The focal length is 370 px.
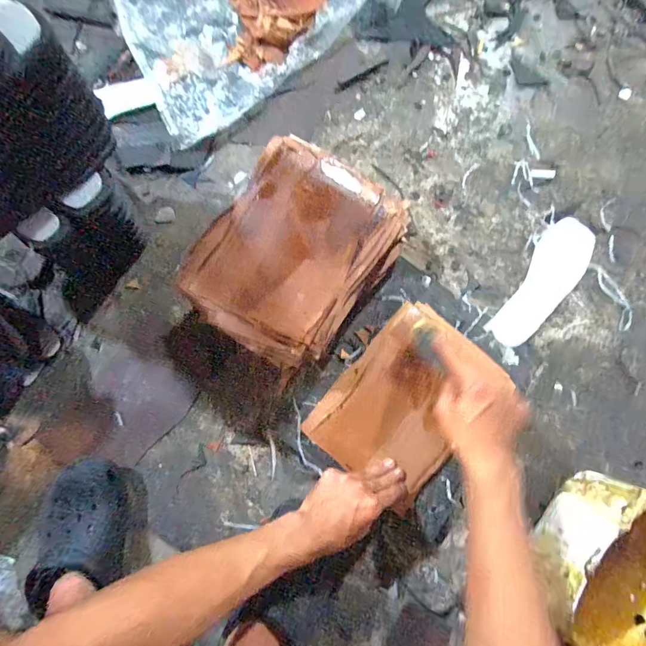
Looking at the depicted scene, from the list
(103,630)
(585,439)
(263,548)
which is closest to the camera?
(103,630)

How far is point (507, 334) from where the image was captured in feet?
1.85

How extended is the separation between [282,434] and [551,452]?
15.39 inches

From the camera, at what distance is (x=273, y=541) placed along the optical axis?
0.39 m

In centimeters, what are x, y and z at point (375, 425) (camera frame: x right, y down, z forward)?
(7.3, 14.2, 51.7)

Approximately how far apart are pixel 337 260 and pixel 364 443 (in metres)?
0.25

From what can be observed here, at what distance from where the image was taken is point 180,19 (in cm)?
65.5

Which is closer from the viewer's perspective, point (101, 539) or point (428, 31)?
point (101, 539)

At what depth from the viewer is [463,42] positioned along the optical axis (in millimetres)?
662

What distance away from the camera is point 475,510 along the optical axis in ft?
1.21

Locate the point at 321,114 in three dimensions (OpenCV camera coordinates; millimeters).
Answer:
(-3, -354, 631)

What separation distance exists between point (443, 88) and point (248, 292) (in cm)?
51.2

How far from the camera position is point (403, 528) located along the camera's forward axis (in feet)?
1.68

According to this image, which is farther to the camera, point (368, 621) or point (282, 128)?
point (282, 128)

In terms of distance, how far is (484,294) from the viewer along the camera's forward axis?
1.926 ft

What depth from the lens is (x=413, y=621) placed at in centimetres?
50.2

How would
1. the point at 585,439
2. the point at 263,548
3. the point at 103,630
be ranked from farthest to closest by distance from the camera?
the point at 585,439
the point at 263,548
the point at 103,630

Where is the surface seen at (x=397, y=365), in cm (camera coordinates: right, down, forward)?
(10.8, 6.0, 53.4)

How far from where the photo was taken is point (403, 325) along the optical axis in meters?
0.55

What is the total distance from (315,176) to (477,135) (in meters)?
0.33

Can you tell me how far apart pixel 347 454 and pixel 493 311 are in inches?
12.27

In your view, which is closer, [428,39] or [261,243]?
[261,243]

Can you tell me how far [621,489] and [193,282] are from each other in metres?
0.58
